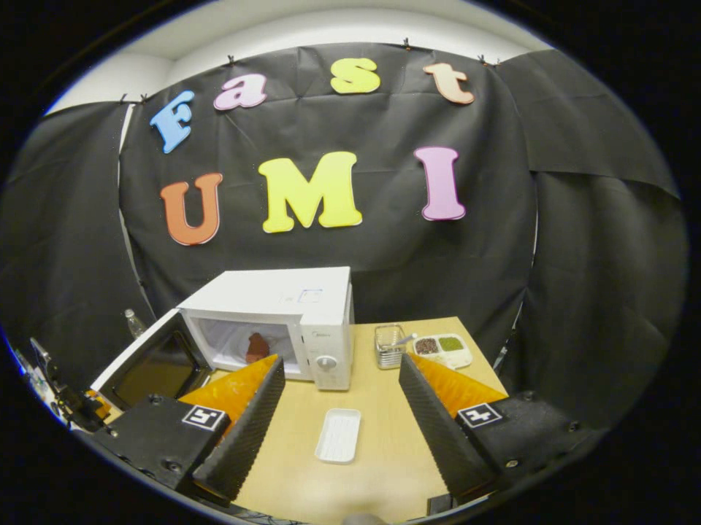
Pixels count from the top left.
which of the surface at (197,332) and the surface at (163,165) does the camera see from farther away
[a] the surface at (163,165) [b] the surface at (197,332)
[a]
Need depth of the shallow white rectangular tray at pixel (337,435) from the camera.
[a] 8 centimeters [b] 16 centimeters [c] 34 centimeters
[c]
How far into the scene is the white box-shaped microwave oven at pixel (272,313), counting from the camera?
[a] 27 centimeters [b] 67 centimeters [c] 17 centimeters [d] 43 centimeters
[d]
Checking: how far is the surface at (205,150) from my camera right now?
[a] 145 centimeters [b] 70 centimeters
[b]
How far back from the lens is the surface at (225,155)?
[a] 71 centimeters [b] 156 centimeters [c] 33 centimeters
[a]
